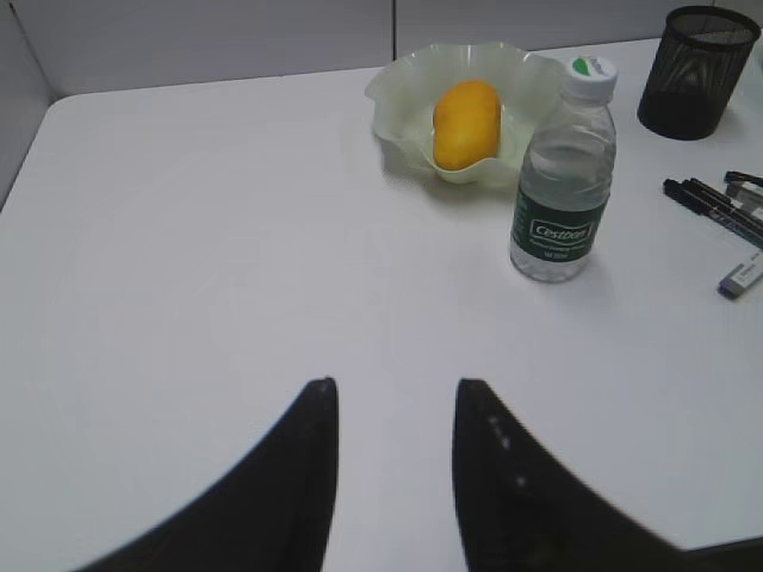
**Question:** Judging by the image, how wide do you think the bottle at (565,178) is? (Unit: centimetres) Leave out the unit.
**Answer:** 5.7

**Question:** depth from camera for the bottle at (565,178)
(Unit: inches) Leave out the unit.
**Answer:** 15.2

